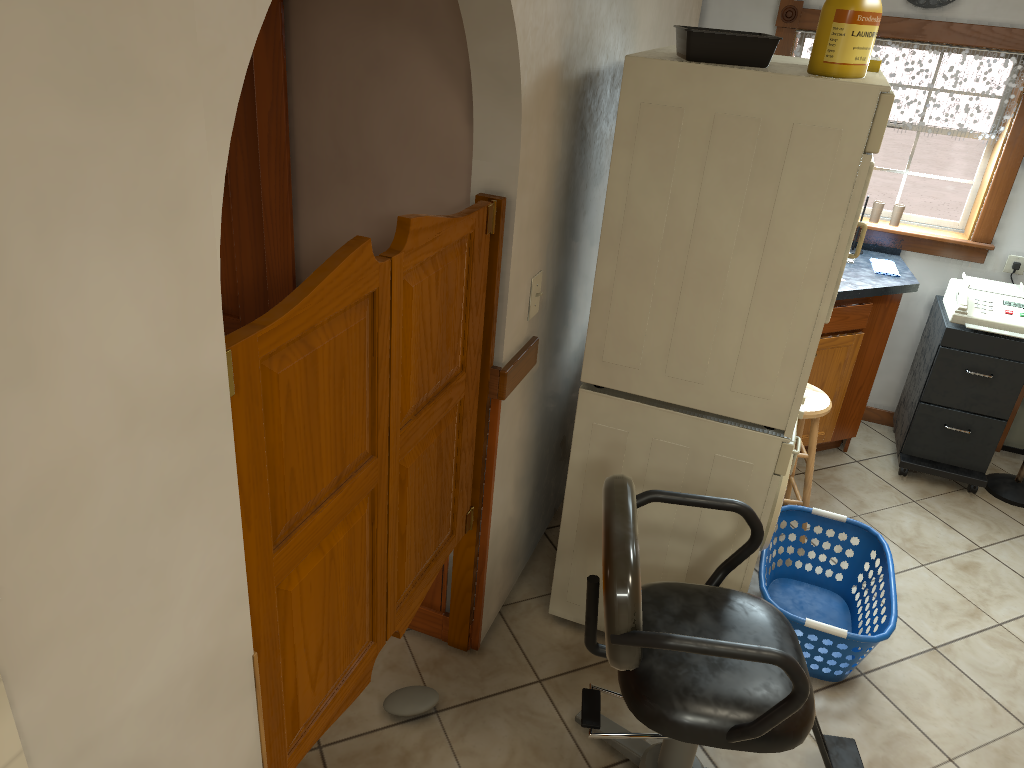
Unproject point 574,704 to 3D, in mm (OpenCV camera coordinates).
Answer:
(190, 973, 2394)

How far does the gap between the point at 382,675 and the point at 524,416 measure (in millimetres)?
911

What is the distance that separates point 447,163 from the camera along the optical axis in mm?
1921

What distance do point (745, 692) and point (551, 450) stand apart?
1.26 m

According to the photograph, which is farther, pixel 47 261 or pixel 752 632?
pixel 752 632

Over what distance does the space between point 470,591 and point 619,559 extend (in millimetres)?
891

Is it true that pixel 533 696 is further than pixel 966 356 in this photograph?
No

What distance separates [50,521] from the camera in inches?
31.29

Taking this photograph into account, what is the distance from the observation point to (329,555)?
150.4cm

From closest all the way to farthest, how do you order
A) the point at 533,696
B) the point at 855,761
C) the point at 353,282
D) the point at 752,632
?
the point at 353,282, the point at 752,632, the point at 855,761, the point at 533,696

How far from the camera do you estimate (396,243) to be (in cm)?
149.9

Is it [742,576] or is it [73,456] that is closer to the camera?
[73,456]

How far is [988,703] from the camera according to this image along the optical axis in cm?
253.3

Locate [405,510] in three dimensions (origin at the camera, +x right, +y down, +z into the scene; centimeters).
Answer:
(-24.6, 29.2, 181.9)

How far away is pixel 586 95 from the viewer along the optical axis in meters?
2.24

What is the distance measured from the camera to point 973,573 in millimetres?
3121

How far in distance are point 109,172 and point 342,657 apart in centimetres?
120.3

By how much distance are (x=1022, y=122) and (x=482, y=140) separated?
2.82 metres

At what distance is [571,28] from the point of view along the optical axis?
77.86 inches

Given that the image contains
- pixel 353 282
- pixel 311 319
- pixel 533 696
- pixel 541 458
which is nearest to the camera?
pixel 311 319

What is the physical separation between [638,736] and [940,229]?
301.4 cm

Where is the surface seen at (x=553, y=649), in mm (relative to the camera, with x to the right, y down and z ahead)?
(136, 870, 2584)

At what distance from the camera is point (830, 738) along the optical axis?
218.8 cm
